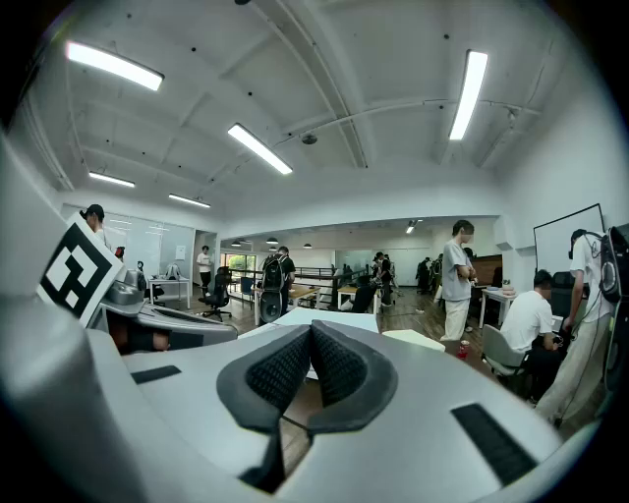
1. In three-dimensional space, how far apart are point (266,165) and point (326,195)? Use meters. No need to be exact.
Around 1.61 m
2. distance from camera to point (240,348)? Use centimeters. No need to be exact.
Around 6 cm
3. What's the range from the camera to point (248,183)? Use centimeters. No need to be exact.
Around 390 cm
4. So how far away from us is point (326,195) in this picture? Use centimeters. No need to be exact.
Around 334 cm
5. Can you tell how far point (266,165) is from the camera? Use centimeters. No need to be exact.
Around 317 cm
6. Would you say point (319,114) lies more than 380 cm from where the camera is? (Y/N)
N
